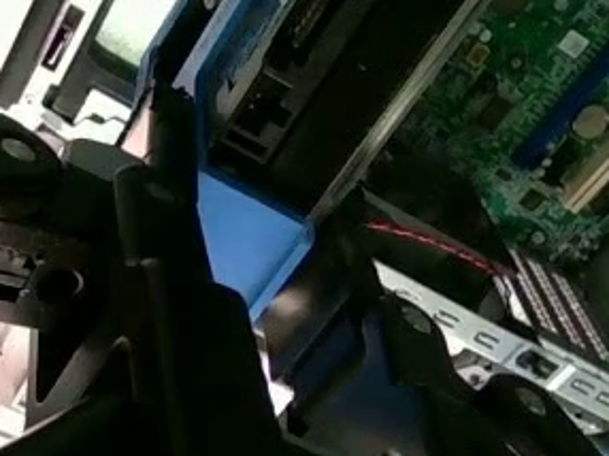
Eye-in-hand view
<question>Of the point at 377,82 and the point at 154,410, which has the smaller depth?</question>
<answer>point at 154,410</answer>
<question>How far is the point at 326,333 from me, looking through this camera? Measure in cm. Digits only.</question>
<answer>13.2</answer>
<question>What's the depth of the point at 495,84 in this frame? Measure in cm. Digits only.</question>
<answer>48.5</answer>
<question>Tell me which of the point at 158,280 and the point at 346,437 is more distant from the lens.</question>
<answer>point at 346,437</answer>
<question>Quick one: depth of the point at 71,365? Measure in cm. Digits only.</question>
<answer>10.2</answer>
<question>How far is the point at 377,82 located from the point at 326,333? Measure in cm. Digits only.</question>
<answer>4.0</answer>
